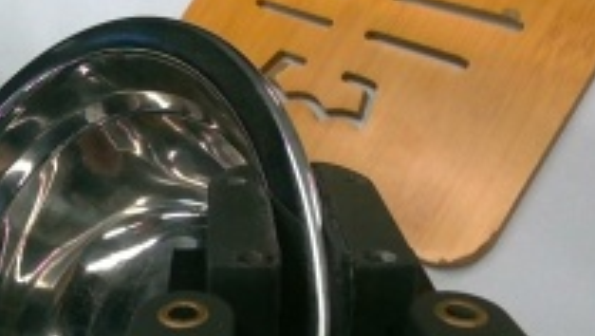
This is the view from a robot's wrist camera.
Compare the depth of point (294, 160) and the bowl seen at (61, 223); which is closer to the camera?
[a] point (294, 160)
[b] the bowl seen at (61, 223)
a

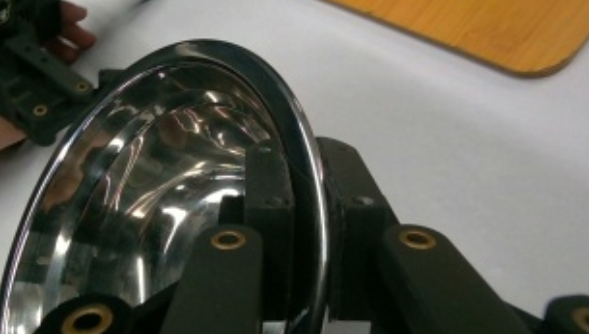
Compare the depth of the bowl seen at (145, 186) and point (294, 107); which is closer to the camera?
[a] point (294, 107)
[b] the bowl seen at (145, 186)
a

